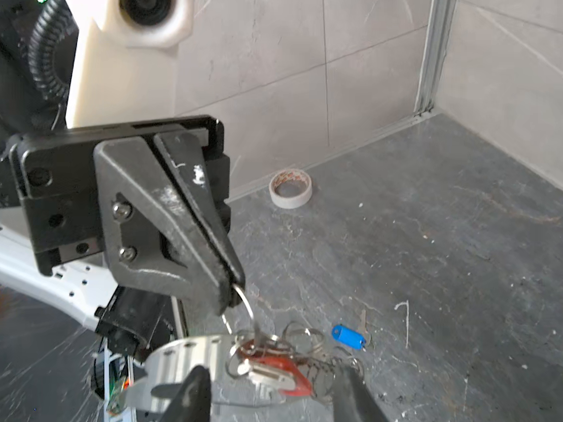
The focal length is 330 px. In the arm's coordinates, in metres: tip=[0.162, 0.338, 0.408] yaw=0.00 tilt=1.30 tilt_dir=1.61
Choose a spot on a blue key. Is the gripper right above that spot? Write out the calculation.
Blue key: at (344, 334)
Where the gripper would land: below the picture
Offset right in the picture ≈ 0.063 m
Offset up in the picture ≈ 0.191 m
Picture right, in the arm's axes = (cos(yaw), sin(yaw)) = (cos(0.00), sin(0.00)) = (1.000, 0.000)
Picture up, in the arm's axes = (-sin(yaw), cos(yaw)) = (0.000, 1.000)
Move = offset right × picture right + offset up × picture up = 0.063 × (1.000, 0.000) + 0.191 × (0.000, 1.000) = (0.063, 0.191) m
Goal = tip + move = (0.162, 0.338) + (0.063, 0.191) = (0.225, 0.529) m
Distance to move = √(0.063² + 0.191²) = 0.201 m
Lined up (within 0.02 m)? 0.201 ≥ 0.02, so no
